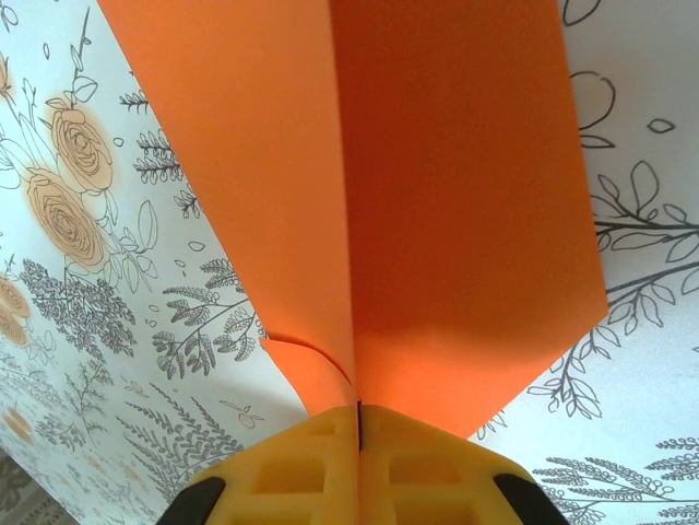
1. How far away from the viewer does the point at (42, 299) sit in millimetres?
210
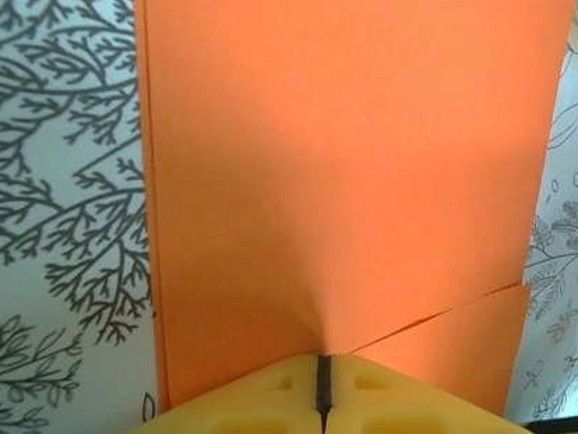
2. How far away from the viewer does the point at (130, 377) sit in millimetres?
73
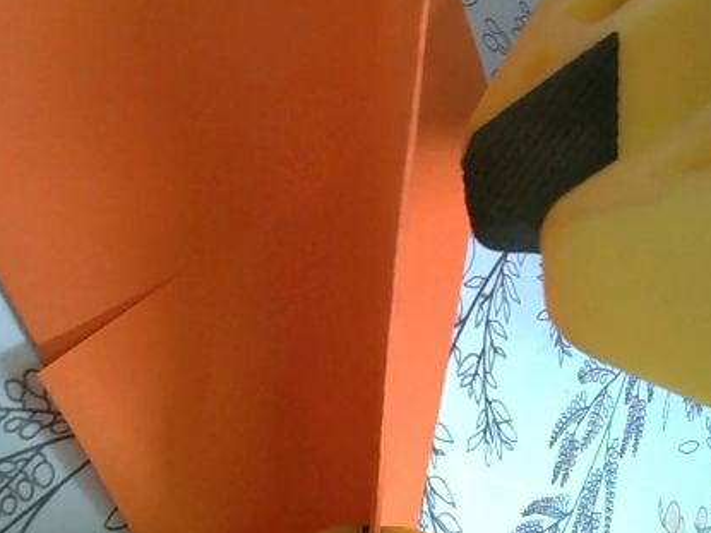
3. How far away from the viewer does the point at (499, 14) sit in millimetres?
140
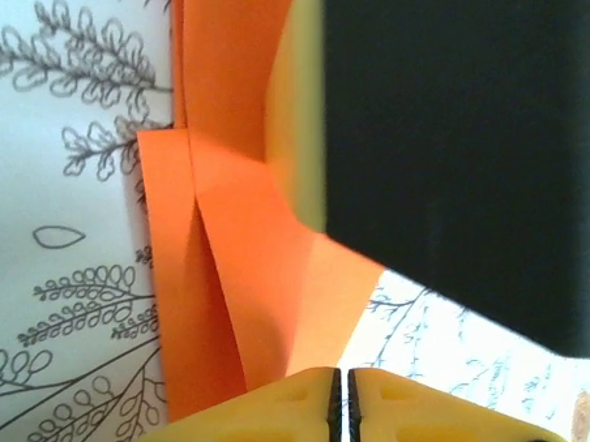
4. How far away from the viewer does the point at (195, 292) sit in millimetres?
94
